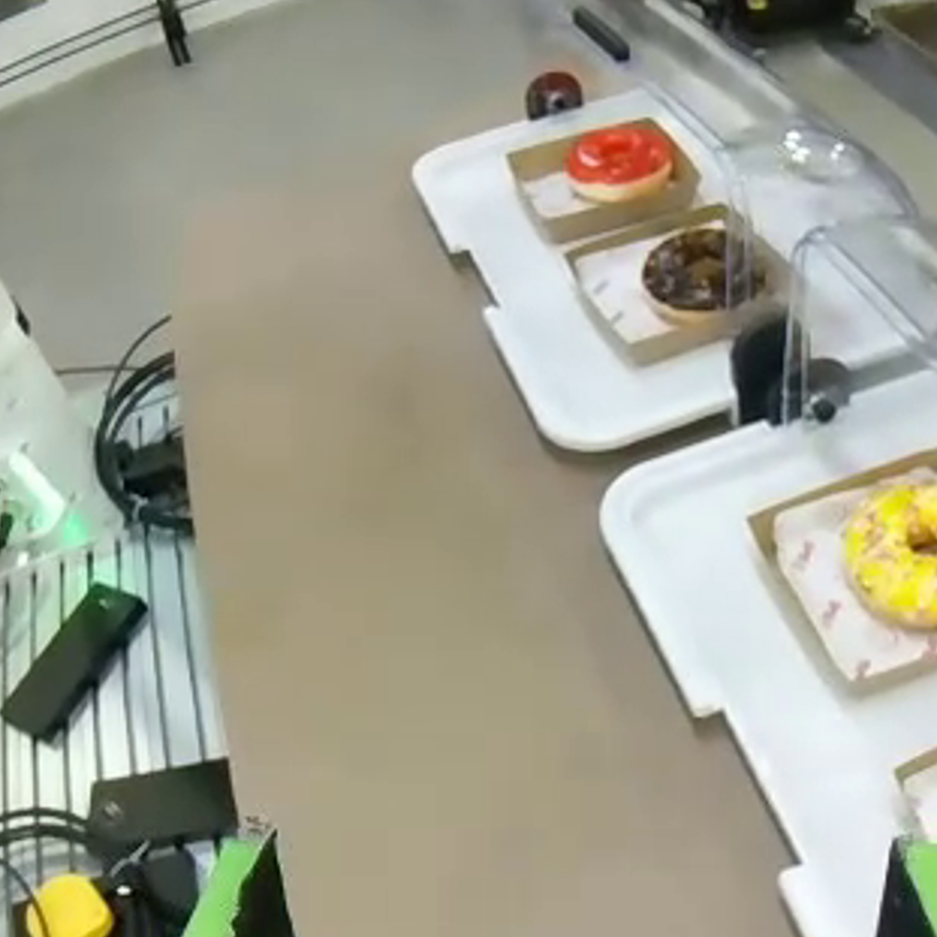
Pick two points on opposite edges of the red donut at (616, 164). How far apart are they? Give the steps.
Physical size ≈ 9.1 cm
Opposite edges: (568, 174), (671, 153)
Size in the image = √((671 − 568)² + (174 − 153)²) = 105 px
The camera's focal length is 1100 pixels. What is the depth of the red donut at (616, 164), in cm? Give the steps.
Depth = focal length × physical size ÷ size in the image = 1100 × 9.1 ÷ 105 = 95.3 cm
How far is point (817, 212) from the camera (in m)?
0.60
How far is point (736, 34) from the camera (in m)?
2.97
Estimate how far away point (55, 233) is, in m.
2.91
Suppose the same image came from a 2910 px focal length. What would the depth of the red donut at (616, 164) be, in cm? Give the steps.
Depth = focal length × physical size ÷ size in the image = 2910 × 9.1 ÷ 105 = 252.2 cm
